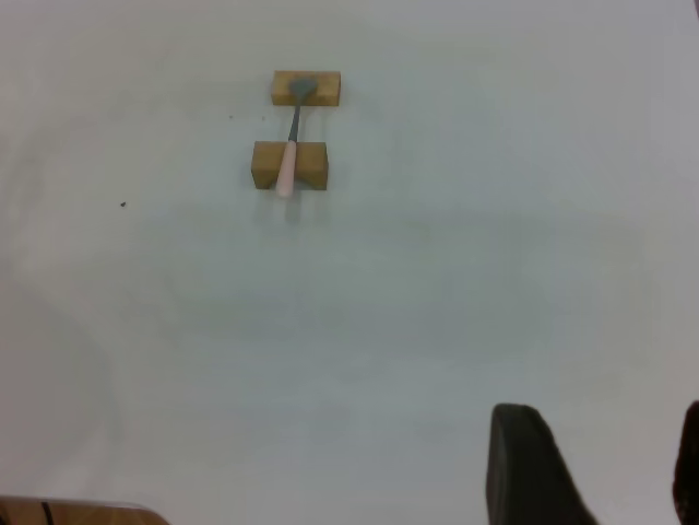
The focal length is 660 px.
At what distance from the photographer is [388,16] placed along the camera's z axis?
0.664 meters

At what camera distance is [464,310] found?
0.510m

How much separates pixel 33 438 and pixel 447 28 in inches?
20.09

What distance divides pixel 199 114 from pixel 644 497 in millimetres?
472

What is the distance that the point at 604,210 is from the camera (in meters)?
0.549

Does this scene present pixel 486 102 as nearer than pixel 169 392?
No

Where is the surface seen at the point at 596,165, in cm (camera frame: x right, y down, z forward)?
(21.6, -8.7, 57.1)

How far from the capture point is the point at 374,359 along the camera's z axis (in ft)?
1.615

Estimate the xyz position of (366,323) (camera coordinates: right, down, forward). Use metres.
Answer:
(0.017, 0.042, 0.506)

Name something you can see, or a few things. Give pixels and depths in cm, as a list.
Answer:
- spoon (288, 164): 55.0 cm

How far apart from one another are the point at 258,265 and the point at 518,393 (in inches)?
8.74

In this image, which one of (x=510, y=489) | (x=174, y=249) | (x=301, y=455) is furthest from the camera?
(x=174, y=249)

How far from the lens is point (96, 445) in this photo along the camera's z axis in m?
0.466

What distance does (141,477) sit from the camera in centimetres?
45.4

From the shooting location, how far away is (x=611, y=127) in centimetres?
59.1

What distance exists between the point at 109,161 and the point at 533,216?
36.7 cm

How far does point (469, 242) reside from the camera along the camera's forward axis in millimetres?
538

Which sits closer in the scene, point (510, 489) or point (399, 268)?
point (510, 489)
